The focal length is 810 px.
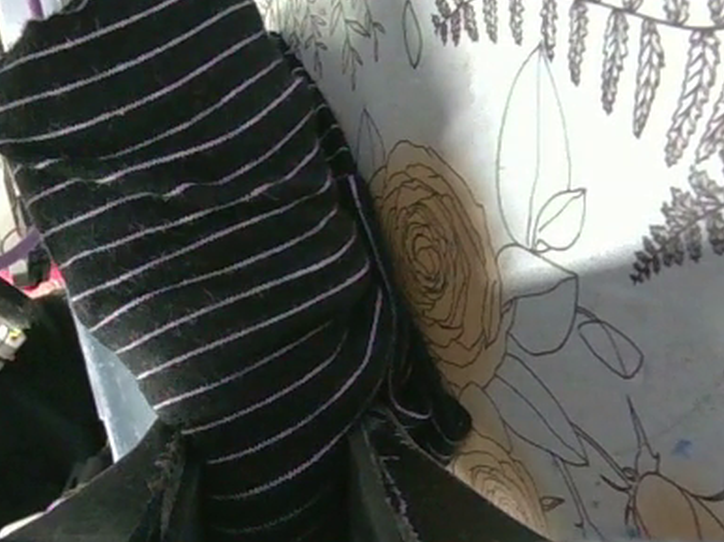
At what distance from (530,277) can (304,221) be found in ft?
0.105

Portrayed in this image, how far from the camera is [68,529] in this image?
0.075m

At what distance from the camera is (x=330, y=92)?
148 millimetres

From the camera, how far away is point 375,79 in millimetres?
133

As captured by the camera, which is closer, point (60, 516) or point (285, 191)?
point (60, 516)

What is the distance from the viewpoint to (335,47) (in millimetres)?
141

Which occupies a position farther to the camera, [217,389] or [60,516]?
[217,389]

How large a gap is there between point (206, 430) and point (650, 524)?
57 millimetres

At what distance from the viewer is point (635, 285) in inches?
3.61

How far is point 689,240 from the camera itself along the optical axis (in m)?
0.084

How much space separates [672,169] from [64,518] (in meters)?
0.071

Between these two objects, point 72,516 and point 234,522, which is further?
point 234,522

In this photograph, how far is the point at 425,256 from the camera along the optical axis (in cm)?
13.1

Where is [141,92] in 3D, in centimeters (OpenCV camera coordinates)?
(-3.1, -2.5, 11.1)

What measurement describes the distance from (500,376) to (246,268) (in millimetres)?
41

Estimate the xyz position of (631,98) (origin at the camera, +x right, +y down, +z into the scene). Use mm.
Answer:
(27, -18, 86)

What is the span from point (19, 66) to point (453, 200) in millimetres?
65

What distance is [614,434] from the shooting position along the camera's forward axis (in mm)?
101

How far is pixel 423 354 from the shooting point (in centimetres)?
13.9

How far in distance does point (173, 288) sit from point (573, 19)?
6.0 centimetres

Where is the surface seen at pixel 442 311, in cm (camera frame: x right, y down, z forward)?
(1.3, 0.7, 13.2)
